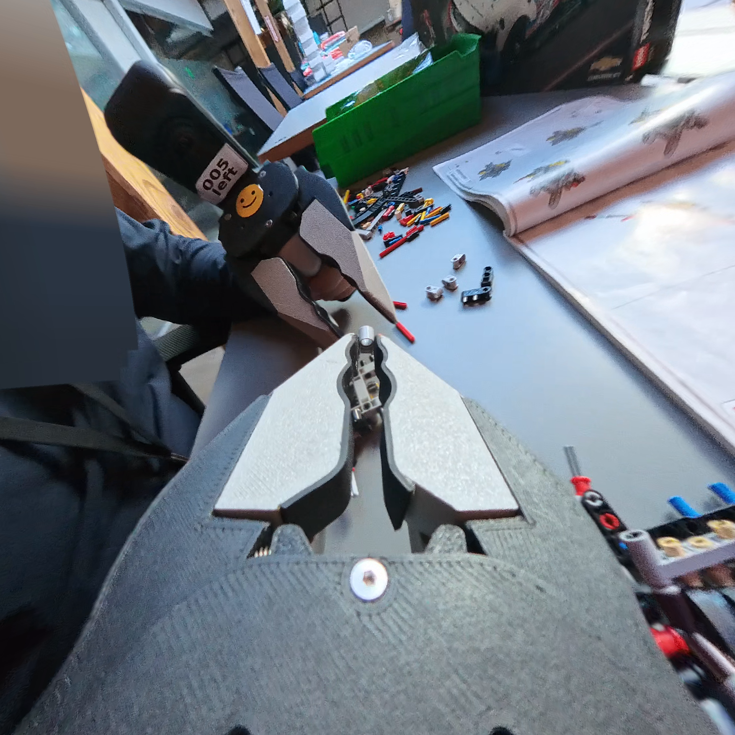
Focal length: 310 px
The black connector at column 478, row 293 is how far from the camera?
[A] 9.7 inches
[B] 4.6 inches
[A] 9.7 inches
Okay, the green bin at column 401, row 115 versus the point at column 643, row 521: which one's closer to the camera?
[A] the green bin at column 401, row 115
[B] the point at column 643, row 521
[B] the point at column 643, row 521
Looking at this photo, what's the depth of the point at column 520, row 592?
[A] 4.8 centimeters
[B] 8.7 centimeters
[A] 4.8 centimeters
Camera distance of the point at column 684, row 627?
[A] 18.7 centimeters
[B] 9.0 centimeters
[B] 9.0 centimeters
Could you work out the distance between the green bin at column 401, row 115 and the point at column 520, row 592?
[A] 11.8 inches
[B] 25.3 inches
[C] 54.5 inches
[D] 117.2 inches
[B] 25.3 inches
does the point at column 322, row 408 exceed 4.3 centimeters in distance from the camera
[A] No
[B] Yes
[B] Yes
